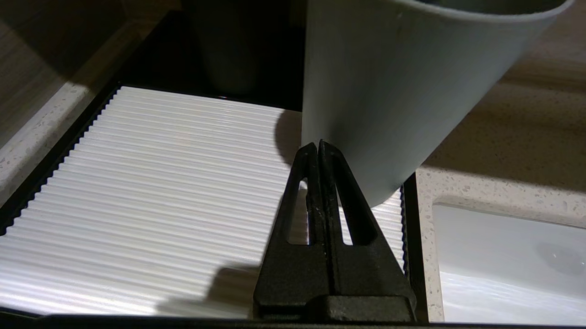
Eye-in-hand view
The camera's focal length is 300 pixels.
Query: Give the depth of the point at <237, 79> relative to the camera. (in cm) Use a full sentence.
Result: In this image, the depth of the point at <237, 79> is roughly 19.8 cm.
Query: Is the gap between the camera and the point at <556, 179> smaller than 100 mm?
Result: nope
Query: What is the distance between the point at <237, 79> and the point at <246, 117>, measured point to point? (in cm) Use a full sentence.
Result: distance from the point at <237, 79> to the point at <246, 117> is roughly 2.6 cm
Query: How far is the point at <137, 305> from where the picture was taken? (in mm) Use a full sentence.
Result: The camera sees the point at <137, 305> at a depth of 128 mm.
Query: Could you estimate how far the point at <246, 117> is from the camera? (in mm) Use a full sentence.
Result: The depth of the point at <246, 117> is 199 mm.
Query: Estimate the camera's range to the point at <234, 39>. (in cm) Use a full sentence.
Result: The camera sees the point at <234, 39> at a depth of 17.6 cm.
